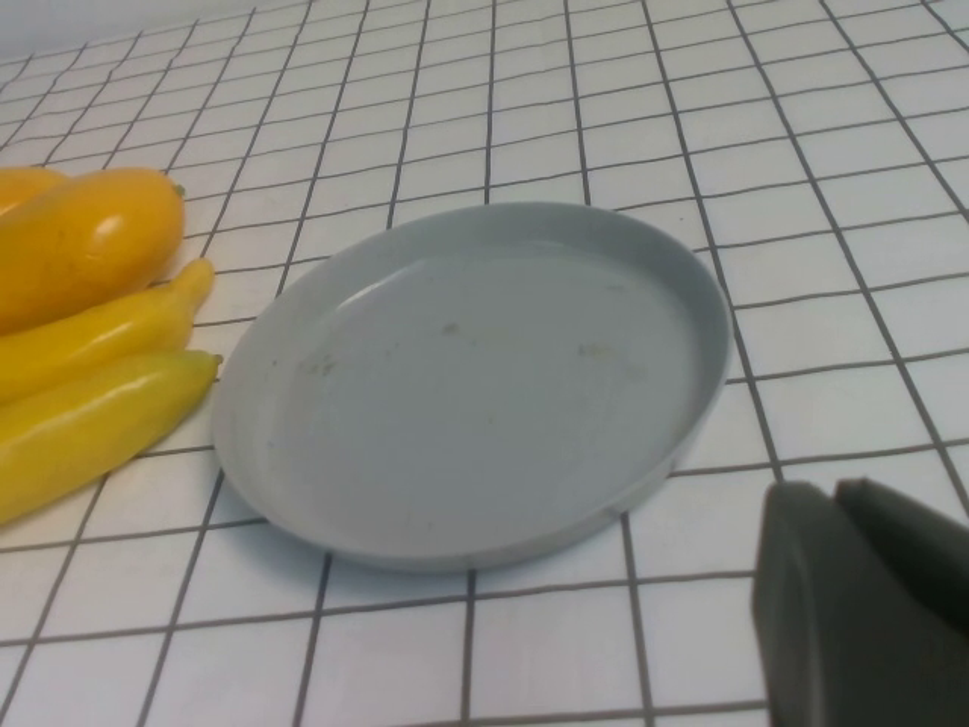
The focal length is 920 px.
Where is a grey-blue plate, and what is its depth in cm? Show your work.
Pixel: (492, 374)
Edge pixels: (216, 440), (729, 337)
Span in pixels = √((729 - 216)² + (440 - 337)²) = 523 px
True span ≈ 19.0 cm
Depth = focal length · true span / span in pixels = 920 · 19.0 / 523 = 33.4 cm
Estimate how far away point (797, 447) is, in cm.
30.5
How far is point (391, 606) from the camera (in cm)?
29.1
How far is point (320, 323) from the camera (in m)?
0.401
